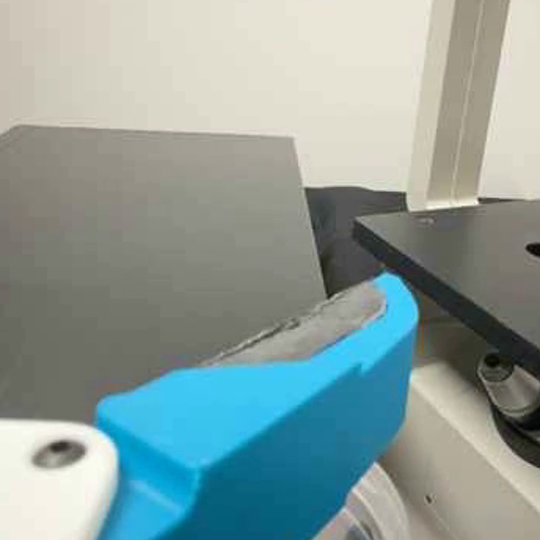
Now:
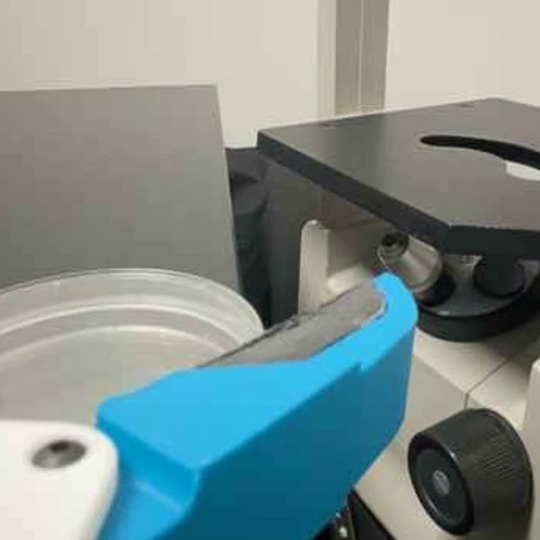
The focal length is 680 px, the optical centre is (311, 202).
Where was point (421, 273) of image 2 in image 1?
[522, 397]
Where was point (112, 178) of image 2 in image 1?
[203, 252]
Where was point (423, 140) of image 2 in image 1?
[529, 249]
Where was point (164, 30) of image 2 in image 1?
[238, 68]
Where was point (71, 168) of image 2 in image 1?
[162, 235]
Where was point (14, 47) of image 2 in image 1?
[93, 73]
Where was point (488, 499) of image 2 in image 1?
out of view
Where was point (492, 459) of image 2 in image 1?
out of view
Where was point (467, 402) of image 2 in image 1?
out of view
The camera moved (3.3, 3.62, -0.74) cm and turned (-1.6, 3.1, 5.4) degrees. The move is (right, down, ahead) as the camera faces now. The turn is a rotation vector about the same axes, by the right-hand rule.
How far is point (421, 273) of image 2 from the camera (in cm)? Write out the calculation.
Match in image 1: (522, 397)
Lens distortion: small
With the camera's turn undone = (522, 397) rotated by (1.6, -3.1, -5.4) degrees = (497, 355)
Disparity in y = 355 - 273 = 82 px
Pixels from centre = 355 - 202 = 153 px
Depth = (focal length · move down - pixels from centre · move ahead) / disparity = (680 · 3.62 - 153 · (-0.74)) / 82 = (2461.6 - (-113.22)) / 82 = 2574.82 / 82 = 31.4 cm
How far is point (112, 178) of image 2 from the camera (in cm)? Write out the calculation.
Match in image 1: (203, 252)
Lens distortion: small
With the camera's turn undone = (203, 252) rotated by (1.6, -3.1, -5.4) degrees = (170, 245)
Disparity in y = 245 - 178 = 67 px
Pixels from centre = 245 - 202 = 43 px
Depth = (focal length · move down - pixels from centre · move ahead) / disparity = (680 · 3.62 - 43 · (-0.74)) / 67 = (2461.6 - (-31.82)) / 67 = 2493.42 / 67 = 37.2 cm
